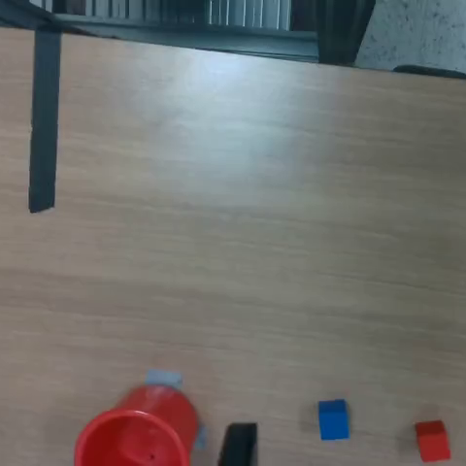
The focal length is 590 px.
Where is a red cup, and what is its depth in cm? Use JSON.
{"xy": [147, 431], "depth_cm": 55.5}
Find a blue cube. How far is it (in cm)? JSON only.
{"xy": [333, 412], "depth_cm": 52.9}
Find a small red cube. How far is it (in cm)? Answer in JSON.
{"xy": [432, 437], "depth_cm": 52.5}
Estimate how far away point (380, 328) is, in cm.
53.9
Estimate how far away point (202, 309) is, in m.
0.543
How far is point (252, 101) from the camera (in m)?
0.513
